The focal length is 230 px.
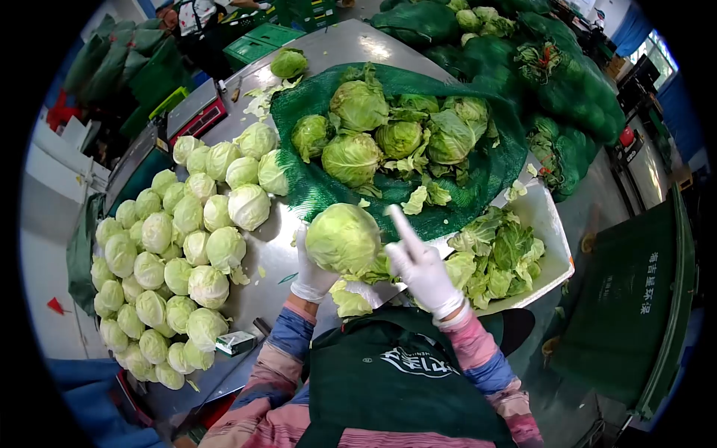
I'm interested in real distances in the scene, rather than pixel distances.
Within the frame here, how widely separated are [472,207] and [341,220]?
1.389 ft

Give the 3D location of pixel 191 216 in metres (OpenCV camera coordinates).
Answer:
(-0.507, -0.034, 0.517)

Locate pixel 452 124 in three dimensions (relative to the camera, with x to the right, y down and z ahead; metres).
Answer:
(0.226, -0.277, 0.540)

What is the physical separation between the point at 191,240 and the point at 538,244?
4.274ft

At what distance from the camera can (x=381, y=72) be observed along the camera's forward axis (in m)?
0.631

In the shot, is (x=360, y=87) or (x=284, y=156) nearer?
(x=360, y=87)

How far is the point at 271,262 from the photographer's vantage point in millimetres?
613

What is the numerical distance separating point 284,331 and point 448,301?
263 mm

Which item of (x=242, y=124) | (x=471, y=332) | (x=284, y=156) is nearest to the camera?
(x=471, y=332)

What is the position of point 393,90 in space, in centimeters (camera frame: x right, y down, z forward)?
(7.3, -40.2, 58.0)

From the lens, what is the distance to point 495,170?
0.613 meters

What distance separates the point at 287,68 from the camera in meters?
0.722

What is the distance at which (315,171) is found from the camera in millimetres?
577

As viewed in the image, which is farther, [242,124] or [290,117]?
[242,124]

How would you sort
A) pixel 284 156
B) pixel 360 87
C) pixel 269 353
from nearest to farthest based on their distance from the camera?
pixel 269 353 → pixel 360 87 → pixel 284 156

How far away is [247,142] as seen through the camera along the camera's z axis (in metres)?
0.603

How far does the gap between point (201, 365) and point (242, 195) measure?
527mm

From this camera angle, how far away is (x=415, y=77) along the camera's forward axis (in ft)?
2.076

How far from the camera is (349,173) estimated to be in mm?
553

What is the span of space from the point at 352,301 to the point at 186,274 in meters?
0.498

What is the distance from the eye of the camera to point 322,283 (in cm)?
37.6

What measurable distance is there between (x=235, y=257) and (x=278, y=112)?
0.417 m

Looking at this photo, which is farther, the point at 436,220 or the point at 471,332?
the point at 436,220
